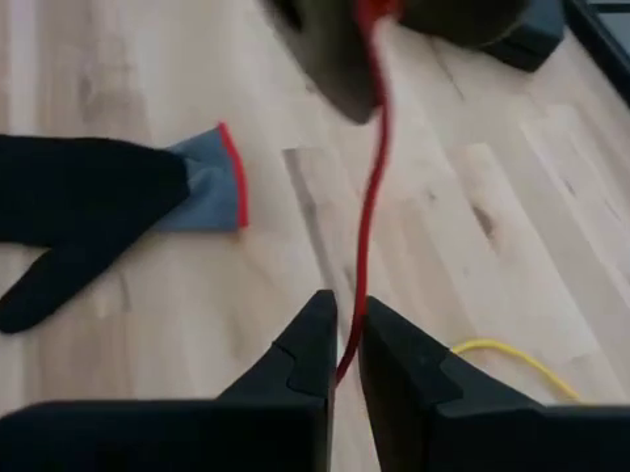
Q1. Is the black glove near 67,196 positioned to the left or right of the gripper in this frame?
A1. left

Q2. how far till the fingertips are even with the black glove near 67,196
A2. 5.9 in

